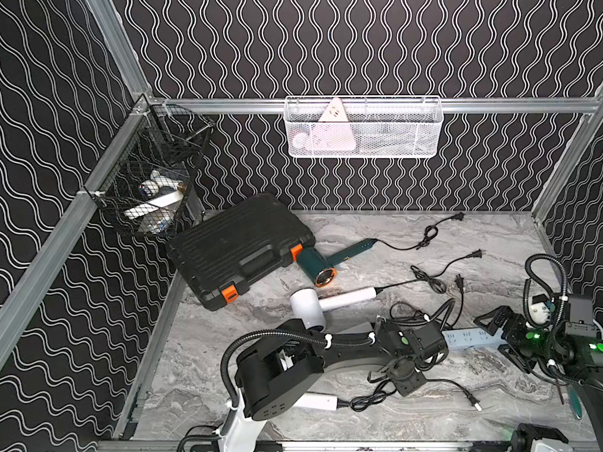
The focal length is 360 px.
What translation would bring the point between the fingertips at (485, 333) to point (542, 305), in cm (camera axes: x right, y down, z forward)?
9.2, -7.2, -6.5
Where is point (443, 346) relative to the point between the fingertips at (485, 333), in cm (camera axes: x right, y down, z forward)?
-11.5, 0.6, -8.4
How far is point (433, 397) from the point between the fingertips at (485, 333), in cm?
20.3
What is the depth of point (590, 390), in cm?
50.9
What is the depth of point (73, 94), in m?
0.711
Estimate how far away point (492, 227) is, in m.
1.198
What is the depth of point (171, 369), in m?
0.888
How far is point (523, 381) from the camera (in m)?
0.871
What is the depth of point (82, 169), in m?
0.730
